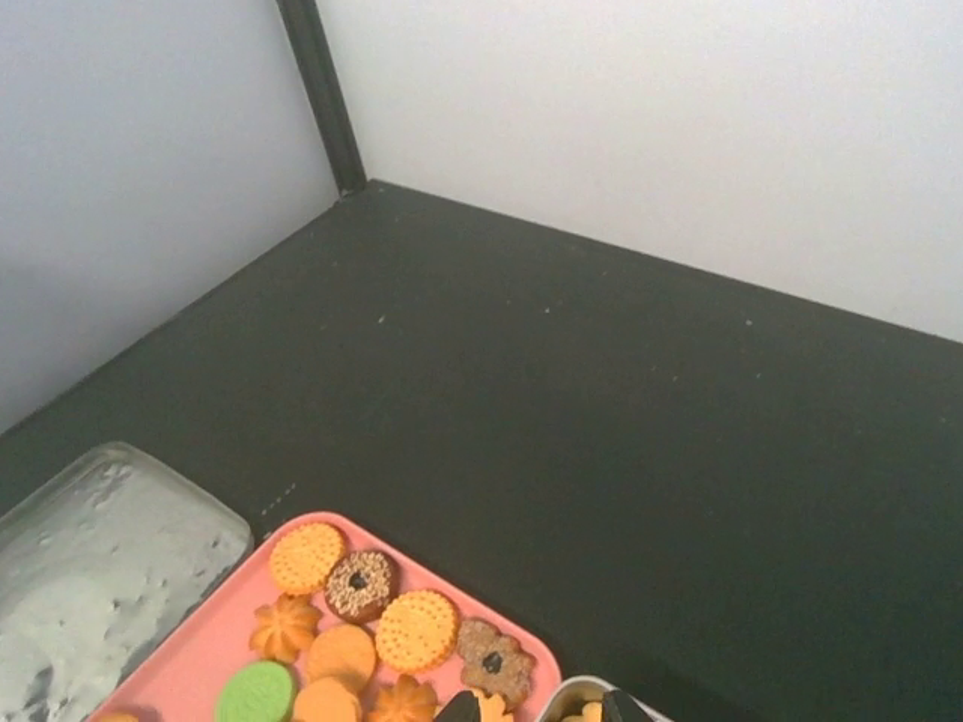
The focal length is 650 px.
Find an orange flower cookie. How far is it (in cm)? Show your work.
Position in the image: (289, 617)
Opposite edges: (258, 621), (315, 635)
Apparent size = √((315 − 258)² + (635 − 621)²) = 59 px
True size ≈ 3.5 cm
Distance from the camera = focal length × true size / apparent size = 650 × 3.5 / 59 = 38.6 cm
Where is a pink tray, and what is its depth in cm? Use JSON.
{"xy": [170, 692], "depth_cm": 36.5}
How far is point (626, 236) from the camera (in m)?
0.64
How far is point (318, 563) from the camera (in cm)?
40.1
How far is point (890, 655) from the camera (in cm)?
34.8
